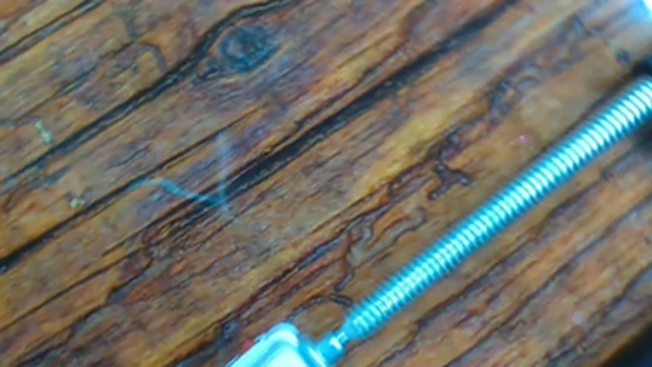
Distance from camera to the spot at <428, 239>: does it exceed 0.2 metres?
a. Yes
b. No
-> a.
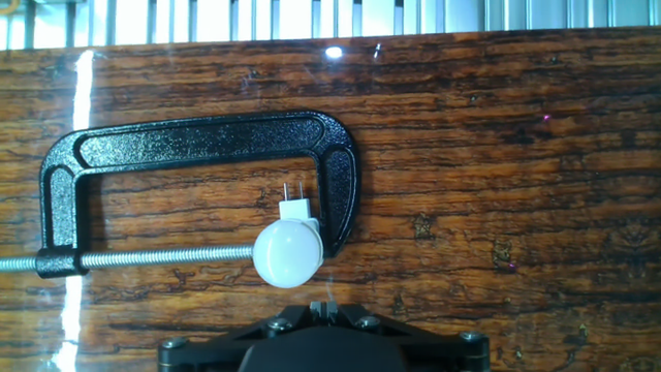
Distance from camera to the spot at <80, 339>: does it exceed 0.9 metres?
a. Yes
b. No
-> b.
